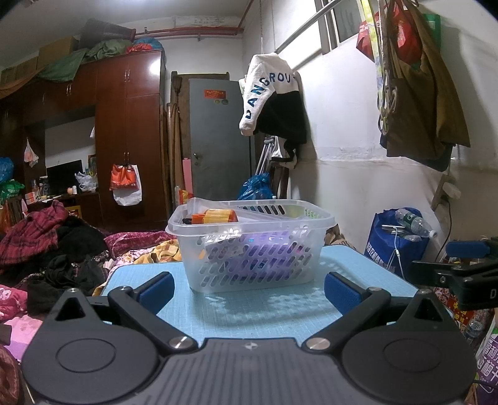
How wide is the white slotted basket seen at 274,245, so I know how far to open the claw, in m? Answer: approximately 0.249 meters
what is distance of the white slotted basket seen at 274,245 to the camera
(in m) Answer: approximately 0.380 meters
